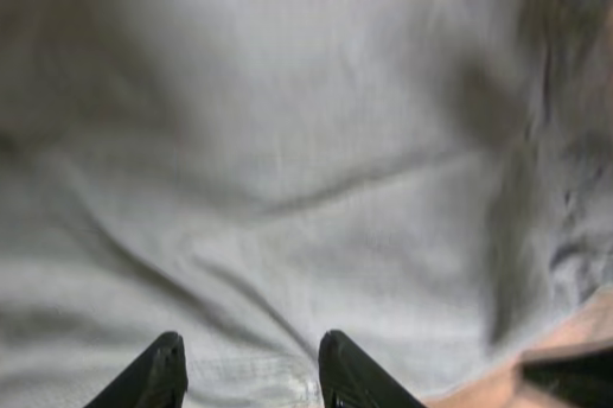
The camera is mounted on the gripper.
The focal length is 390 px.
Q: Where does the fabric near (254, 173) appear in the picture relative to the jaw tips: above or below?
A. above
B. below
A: A.
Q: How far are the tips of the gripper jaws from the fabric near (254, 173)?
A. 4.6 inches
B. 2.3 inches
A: A.
